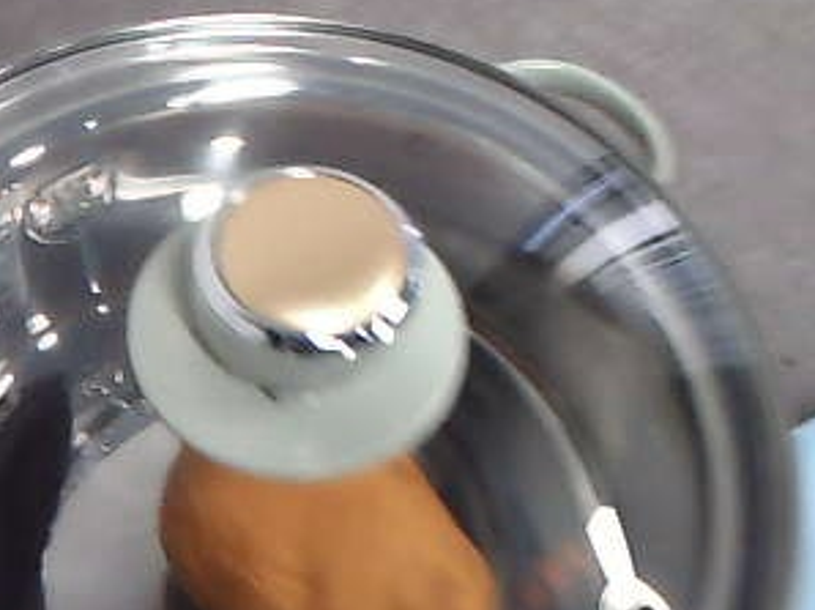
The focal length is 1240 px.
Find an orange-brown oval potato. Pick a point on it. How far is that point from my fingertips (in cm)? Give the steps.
Where the fingertips would meet: at (492, 408), depth ≈ 13.3 cm
Orange-brown oval potato: at (343, 586), depth ≈ 29.6 cm
Ahead = object depth − fingertip depth = 29.6 − 13.3 = 16.3 cm
Right of the fingertips ≈ -3.6 cm
Down from the fingertips ≈ 7.5 cm
Distance = √(ahead² + right² + down²) = √(16.3² + (-3.6)² + 7.5²) = 18.3 cm
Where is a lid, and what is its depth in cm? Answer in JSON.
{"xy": [597, 523], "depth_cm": 33.8}
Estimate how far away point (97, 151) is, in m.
0.340
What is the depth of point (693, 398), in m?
0.325
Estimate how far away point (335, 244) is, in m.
0.252
